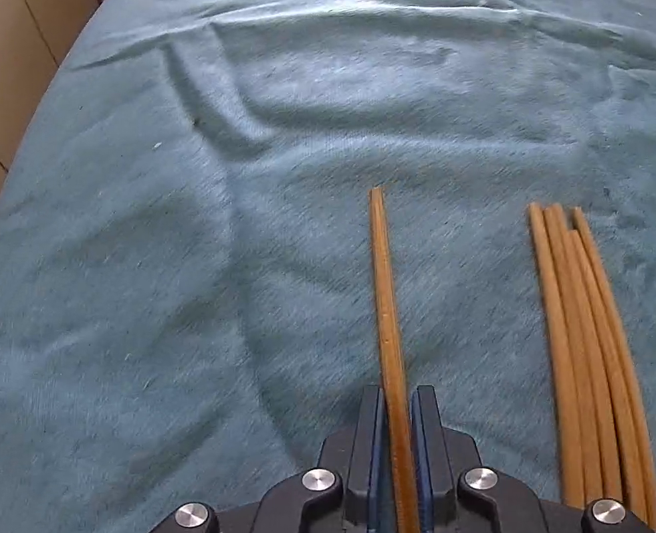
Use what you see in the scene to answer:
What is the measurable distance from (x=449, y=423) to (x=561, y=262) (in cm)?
7.6

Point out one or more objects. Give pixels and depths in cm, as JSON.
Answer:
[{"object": "blue cloth", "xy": [198, 247], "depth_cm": 14.8}, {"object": "single wooden chopstick", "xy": [384, 282], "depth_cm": 14.0}]

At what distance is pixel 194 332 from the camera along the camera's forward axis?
0.135m

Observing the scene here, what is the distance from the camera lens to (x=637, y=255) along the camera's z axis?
0.144 m

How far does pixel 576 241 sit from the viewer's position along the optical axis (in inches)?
5.67

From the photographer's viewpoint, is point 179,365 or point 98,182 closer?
point 179,365

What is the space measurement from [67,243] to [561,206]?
8.29 inches

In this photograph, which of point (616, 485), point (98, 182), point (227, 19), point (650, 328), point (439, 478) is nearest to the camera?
point (439, 478)

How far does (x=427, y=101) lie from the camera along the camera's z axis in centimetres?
17.8

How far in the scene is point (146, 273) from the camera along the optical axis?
145 millimetres

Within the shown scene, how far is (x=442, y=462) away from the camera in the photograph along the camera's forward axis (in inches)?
3.11

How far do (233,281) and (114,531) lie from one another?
3.96 inches

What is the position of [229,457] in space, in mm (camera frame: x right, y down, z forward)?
(-33, 59, 119)

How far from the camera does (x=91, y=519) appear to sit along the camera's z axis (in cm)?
10.7

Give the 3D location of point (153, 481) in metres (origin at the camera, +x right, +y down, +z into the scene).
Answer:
(-0.061, 0.069, 0.114)

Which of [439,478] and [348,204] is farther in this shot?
[348,204]

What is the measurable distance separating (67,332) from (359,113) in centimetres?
15.2

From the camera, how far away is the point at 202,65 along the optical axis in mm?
192
